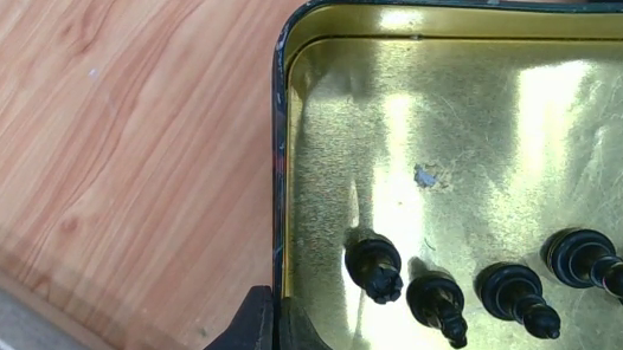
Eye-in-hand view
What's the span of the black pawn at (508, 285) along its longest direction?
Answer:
1.0 inches.
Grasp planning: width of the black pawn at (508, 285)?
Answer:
0.7 inches.
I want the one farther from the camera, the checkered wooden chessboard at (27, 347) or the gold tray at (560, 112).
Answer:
The checkered wooden chessboard.
